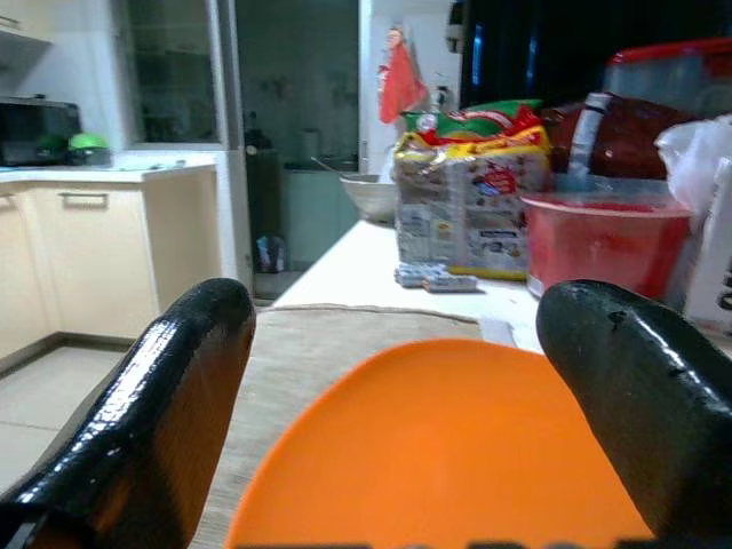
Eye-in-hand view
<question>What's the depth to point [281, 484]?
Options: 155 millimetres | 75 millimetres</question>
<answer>155 millimetres</answer>
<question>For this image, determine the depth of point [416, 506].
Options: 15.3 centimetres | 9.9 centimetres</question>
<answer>15.3 centimetres</answer>
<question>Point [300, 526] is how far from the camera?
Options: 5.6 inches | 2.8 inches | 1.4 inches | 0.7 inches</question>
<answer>5.6 inches</answer>
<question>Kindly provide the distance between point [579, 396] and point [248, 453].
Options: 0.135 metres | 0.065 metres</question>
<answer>0.135 metres</answer>
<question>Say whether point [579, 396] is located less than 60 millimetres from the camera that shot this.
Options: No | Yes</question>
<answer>No</answer>
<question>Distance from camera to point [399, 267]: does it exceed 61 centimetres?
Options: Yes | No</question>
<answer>No</answer>
